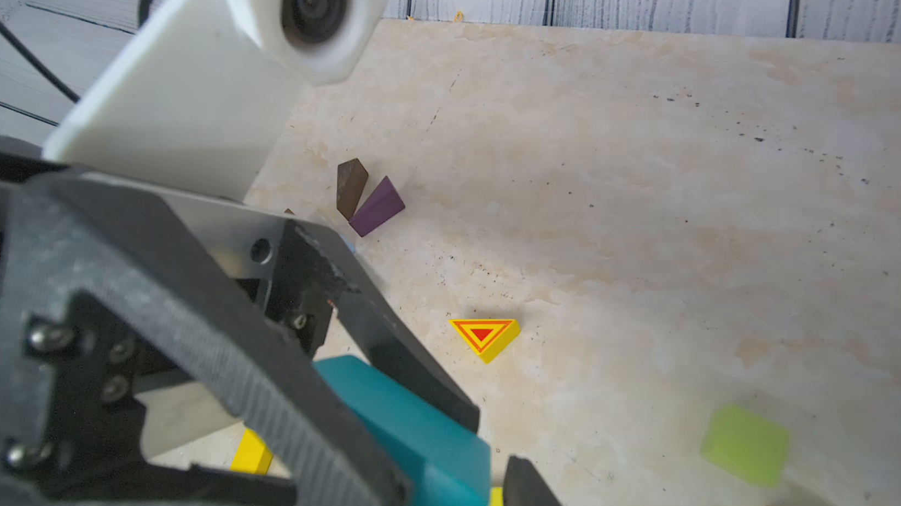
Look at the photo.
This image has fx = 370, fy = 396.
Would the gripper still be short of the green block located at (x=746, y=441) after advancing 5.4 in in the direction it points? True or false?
false
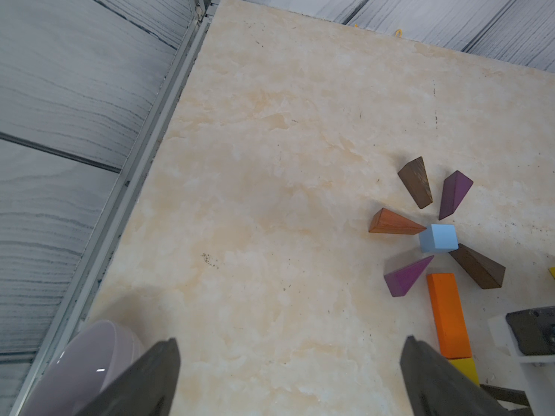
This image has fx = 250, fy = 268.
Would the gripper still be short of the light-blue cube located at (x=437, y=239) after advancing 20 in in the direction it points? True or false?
false
